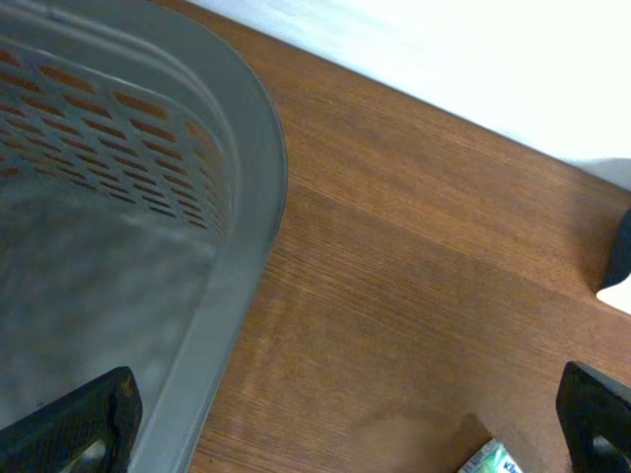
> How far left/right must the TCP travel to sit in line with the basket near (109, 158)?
165 mm to the left
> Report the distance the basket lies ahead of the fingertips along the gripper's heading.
around 212 mm
